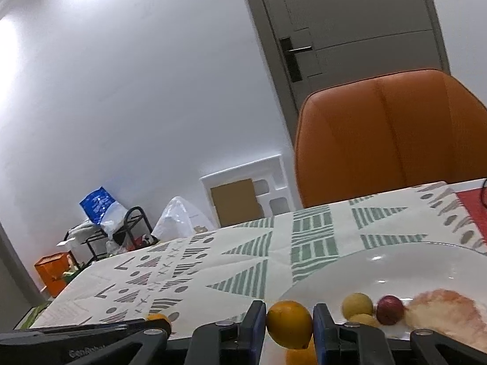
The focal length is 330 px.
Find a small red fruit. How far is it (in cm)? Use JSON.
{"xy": [391, 308], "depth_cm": 24.5}
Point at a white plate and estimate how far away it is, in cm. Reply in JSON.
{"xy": [403, 270], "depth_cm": 27.9}
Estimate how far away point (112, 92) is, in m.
1.587
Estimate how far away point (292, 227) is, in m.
0.470
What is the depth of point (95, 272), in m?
0.549
